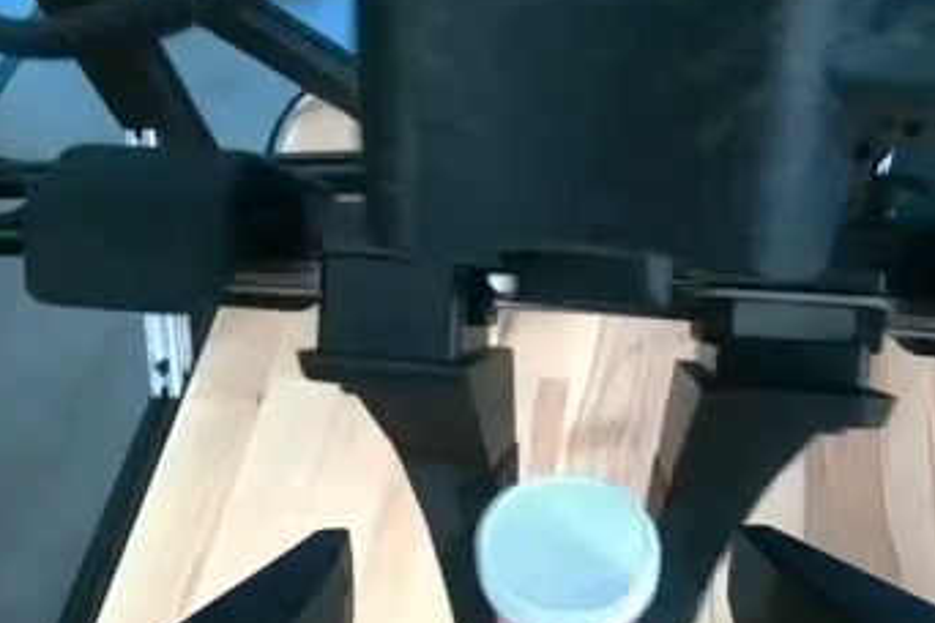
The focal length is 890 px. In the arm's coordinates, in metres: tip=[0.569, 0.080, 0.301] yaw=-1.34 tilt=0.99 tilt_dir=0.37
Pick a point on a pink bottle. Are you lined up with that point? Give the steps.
Pink bottle: pixel (567, 528)
Spot straight below the gripper: (573, 615)
Error right in the picture: about 0.000 m
Error up in the picture: about 0.012 m
Picture right, in the arm's axes = (cos(yaw), sin(yaw)) = (cos(-1.34), sin(-1.34)) = (0.229, -0.973)
Picture up, in the arm's axes = (-sin(yaw), cos(yaw)) = (0.973, 0.229)
Move = error right * picture right + error up * picture up = 0.000 * (0.229, -0.973) + 0.012 * (0.973, 0.229) = (0.012, 0.003) m
Goal = tip + move = (0.569, 0.080) + (0.012, 0.003) = (0.581, 0.083) m
Distance to move = sqrt(0.012^2 + 0.003^2) = 0.012 m
Lined up (within 0.02 m)? 0.012 < 0.02, so yes
